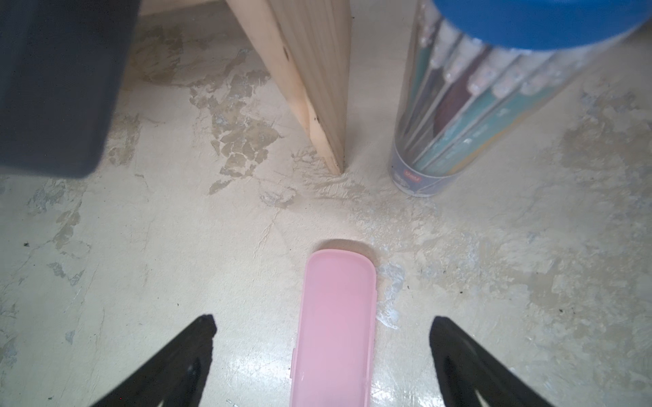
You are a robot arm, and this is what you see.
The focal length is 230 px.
where's the blue-lidded pencil tube @ (x=476, y=105) from the tool tip, lateral vertical and depth
[A] right 2 inches, down 3 inches, forward 1 inch
[B] left 2 inches, down 3 inches, forward 1 inch
[C] left 2 inches, up 3 inches, forward 1 inch
[D] right 2 inches, up 3 inches, forward 1 inch
[D]

